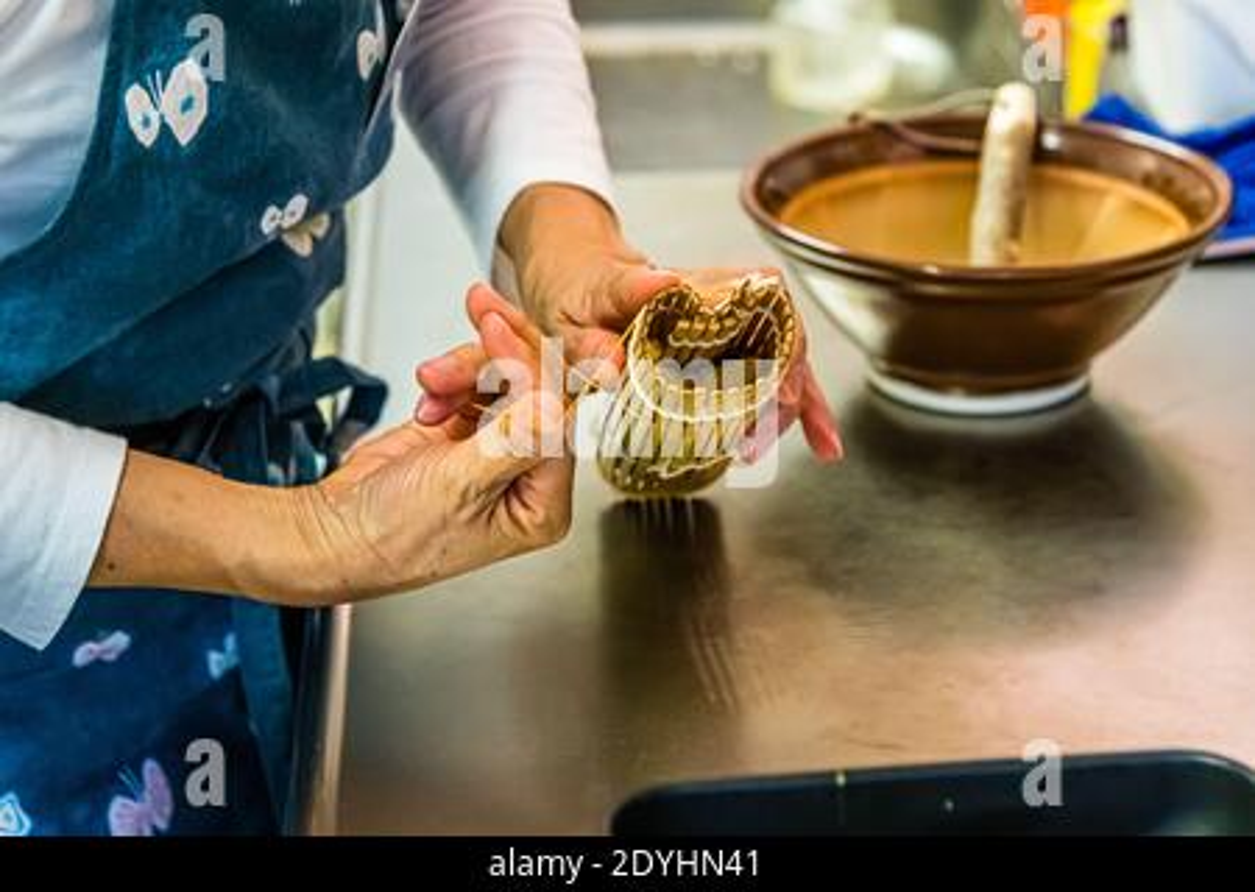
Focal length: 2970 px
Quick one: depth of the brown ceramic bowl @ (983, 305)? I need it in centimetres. approximately 153 centimeters
